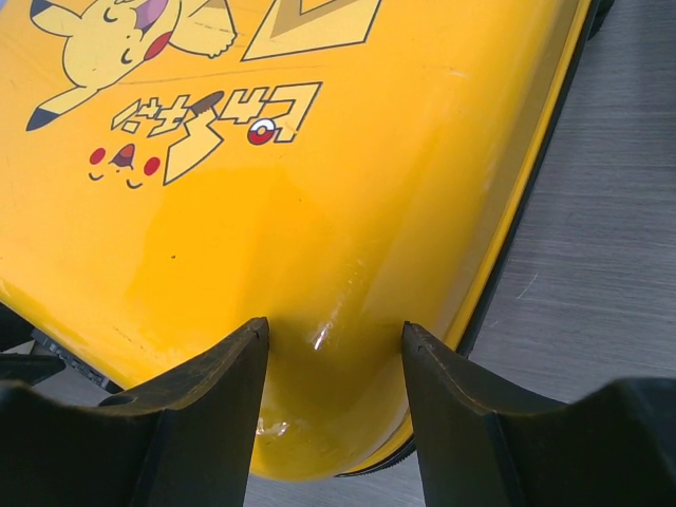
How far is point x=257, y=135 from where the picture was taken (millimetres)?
It's 198 mm away.
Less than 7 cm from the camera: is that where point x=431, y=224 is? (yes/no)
no
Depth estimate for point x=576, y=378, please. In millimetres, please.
Its depth is about 309 mm.
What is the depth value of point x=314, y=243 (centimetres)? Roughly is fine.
Its depth is about 17 cm.
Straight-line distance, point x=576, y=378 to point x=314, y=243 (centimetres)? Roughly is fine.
Approximately 26 cm.
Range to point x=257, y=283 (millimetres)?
Close to 173 mm.
